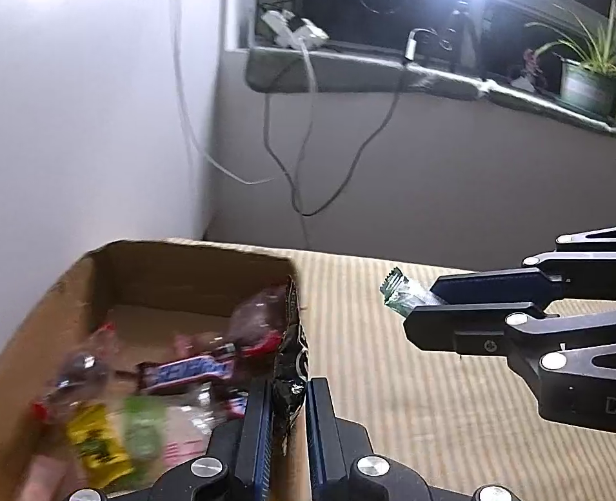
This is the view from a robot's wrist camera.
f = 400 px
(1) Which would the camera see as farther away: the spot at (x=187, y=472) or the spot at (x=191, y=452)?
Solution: The more distant is the spot at (x=191, y=452).
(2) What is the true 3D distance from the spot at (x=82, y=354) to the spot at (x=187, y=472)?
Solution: Just about 17.9 centimetres.
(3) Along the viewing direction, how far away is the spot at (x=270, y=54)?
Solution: It's about 62.6 centimetres away.
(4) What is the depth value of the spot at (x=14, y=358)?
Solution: 18.4 centimetres, roughly.
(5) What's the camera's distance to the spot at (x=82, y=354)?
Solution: The camera is 21.0 centimetres from the spot at (x=82, y=354).
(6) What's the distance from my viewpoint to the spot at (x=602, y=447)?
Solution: It's 22.6 centimetres away.
